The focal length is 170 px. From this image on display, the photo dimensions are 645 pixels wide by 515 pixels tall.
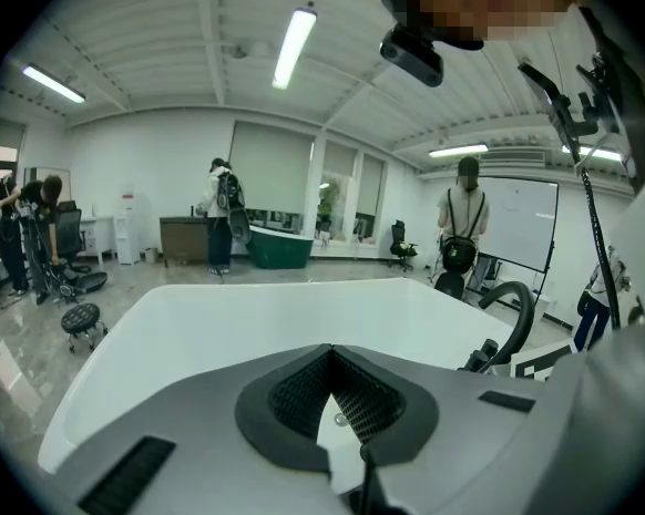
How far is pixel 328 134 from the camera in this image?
306.7 cm

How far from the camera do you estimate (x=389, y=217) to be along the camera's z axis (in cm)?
415.1

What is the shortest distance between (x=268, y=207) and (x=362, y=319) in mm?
2920

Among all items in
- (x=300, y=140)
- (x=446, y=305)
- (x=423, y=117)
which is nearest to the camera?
(x=446, y=305)

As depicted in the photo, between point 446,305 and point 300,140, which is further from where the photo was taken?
point 300,140

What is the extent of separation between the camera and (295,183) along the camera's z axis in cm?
322.2

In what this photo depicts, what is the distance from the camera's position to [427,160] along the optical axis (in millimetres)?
3617

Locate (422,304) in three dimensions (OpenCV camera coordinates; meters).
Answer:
(0.660, 0.306, 0.979)

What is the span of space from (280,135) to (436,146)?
3.268m

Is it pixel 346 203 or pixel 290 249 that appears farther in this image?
pixel 346 203

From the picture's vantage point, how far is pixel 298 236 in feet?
9.415

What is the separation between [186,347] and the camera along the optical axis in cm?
57.7

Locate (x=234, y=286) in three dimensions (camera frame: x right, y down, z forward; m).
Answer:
(-0.373, 0.120, 0.662)

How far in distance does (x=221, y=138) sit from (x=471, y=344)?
4093 mm

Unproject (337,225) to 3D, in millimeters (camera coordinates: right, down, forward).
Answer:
(340, -741, 3803)

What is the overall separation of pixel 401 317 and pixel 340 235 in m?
2.987

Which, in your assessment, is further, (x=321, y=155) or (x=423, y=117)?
(x=321, y=155)

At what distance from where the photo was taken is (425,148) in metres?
3.114

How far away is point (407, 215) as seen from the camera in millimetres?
4359

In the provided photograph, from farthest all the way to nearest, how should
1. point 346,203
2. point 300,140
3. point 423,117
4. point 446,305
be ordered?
point 346,203, point 300,140, point 423,117, point 446,305

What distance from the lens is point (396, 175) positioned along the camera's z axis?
3.896 m

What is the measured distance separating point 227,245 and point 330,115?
283.6 cm

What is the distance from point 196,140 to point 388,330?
3.882 metres
